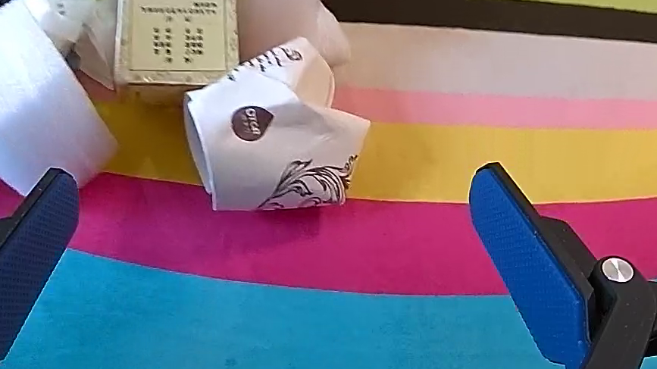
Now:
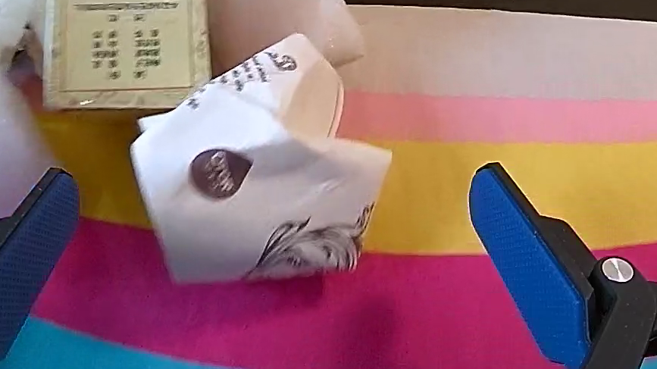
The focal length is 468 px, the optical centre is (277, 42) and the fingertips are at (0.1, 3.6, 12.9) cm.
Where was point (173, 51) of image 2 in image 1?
[212, 44]
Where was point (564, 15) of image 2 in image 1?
[522, 34]
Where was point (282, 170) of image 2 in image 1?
[294, 123]
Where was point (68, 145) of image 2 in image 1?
[118, 121]
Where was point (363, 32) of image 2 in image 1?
[350, 43]
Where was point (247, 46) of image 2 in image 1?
[264, 45]
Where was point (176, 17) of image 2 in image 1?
[215, 20]
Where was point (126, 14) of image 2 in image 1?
[178, 16]
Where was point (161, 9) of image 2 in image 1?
[204, 14]
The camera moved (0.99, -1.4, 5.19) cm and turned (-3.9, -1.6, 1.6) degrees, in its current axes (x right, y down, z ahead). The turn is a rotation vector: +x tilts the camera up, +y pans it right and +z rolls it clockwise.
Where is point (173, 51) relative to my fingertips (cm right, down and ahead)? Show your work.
Match in image 1: (212, 44)
Lens distortion: small
With the camera's turn undone = (212, 44) rotated by (3.9, 1.6, -1.6) degrees = (225, 14)
Disparity in x = 225 − 173 = 52 px
Pixels from centre = 225 − 277 = -52 px
Depth = (focal length × move right − pixels from centre × move ahead) / disparity = (468 × 0.99 − (-52) × 5.19) / 52 = (463.32 − (-269.88)) / 52 = 733.2 / 52 = 14.1 cm
Right of the camera = (x − centre x) × depth / focal length = (173 − 277) × 14.1 / 468 = -3.1 cm
Down from the camera = (y − centre y) × depth / focal length = (51 − 42) × 14.1 / 468 = 0.3 cm
Offset = (right, down, depth) − fingertips = (-3.1, 0.3, 14.1) − (0.1, 3.6, 12.9) = (-3.2, -3.3, 1.2) cm
Between the fingers? no
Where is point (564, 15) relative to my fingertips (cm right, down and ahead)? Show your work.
Match in image 1: (522, 34)
Lens distortion: too large to triangulate
Depth ≈ 20.2 cm
Right of the camera ≈ 14.4 cm
Down from the camera ≈ -1.4 cm
Offset = (right, down, depth) − fingertips = (14.4, -1.4, 20.2) − (0.1, 3.6, 12.9) = (14.3, -5.0, 7.3) cm
Between the fingers? no
